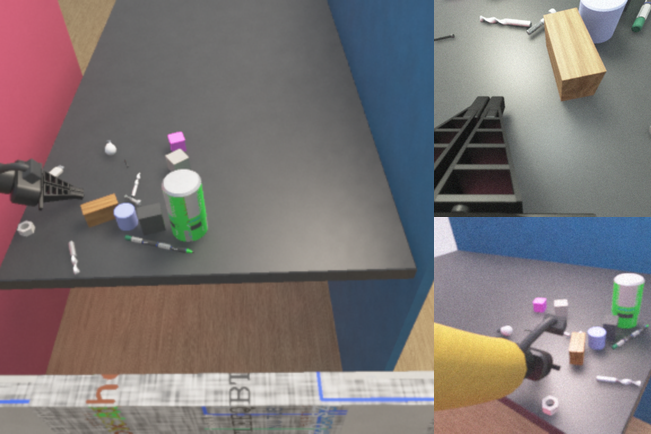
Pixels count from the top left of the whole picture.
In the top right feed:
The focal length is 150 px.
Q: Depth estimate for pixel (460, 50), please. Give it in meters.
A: 0.160 m
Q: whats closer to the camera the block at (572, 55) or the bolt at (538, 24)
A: The block
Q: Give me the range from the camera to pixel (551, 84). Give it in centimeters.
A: 13.5 cm
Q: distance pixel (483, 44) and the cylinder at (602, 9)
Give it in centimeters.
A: 12.7 cm
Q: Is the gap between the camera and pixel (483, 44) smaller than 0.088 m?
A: No
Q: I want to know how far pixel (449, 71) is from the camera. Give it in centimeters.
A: 15.1 cm
